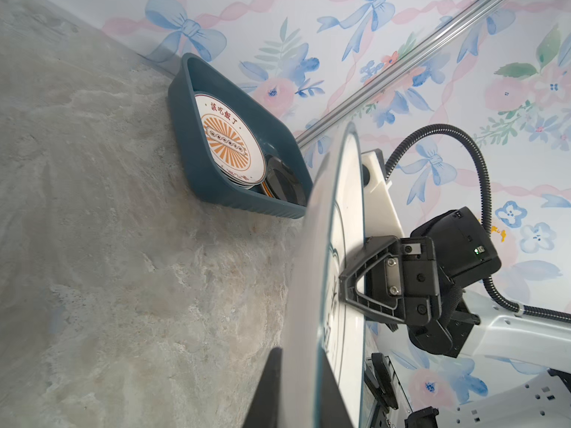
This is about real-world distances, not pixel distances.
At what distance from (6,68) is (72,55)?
8.4 cm

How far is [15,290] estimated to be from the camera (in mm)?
201

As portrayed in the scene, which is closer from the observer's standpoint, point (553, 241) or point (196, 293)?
point (196, 293)

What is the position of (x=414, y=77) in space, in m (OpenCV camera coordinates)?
(0.396, -0.391, 0.744)

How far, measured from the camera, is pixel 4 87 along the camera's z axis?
10.11 inches

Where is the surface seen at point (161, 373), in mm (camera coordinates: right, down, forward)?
(-121, 146, 251)

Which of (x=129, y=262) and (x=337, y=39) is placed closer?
(x=129, y=262)

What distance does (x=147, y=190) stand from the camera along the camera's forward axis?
332 mm

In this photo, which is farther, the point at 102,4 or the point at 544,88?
the point at 544,88

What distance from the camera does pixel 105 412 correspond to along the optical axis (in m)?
0.21

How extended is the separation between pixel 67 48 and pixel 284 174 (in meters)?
0.40

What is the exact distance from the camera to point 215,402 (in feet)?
0.91

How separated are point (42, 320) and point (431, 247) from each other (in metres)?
0.31

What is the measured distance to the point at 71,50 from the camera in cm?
33.4

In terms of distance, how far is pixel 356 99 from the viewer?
0.81 metres

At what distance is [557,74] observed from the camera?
0.57 m

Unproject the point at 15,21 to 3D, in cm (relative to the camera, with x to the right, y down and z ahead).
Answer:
(-29.2, -19.6, 29.5)

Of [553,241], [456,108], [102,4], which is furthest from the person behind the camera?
[456,108]

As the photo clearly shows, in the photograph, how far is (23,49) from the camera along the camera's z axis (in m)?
0.29

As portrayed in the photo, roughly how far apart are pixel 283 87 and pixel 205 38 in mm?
237

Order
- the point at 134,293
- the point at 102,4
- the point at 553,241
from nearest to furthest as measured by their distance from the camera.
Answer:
the point at 134,293
the point at 102,4
the point at 553,241

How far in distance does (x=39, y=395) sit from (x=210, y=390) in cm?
14.6

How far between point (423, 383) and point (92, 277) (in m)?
0.85
